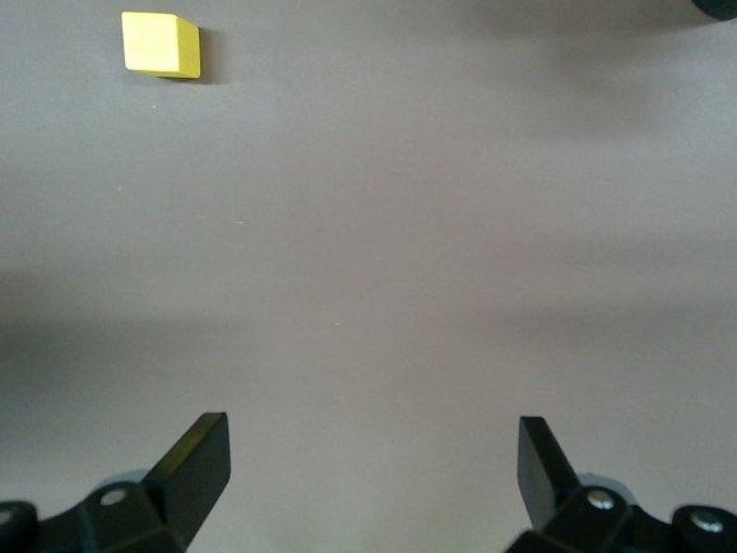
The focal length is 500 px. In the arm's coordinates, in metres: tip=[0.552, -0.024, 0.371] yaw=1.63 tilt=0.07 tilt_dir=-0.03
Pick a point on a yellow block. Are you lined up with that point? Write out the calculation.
Yellow block: at (162, 46)
Going straight down, the gripper lands at: (400, 239)
Error right in the image ≈ -0.209 m
Error up in the image ≈ 0.187 m
Image right, in the arm's axes = (cos(yaw), sin(yaw)) = (cos(1.63), sin(1.63)) = (-0.059, 0.998)
Image up, in the arm's axes = (-sin(yaw), cos(yaw)) = (-0.998, -0.059)
Move = error right * image right + error up * image up = -0.209 * (-0.059, 0.998) + 0.187 * (-0.998, -0.059) = (-0.174, -0.220) m
Goal = tip + move = (0.552, -0.024) + (-0.174, -0.220) = (0.378, -0.244) m
Length of the move = sqrt((-0.174)^2 + (-0.220)^2) = 0.280 m
Lined up (within 0.02 m)? 0.280 >= 0.02, so no
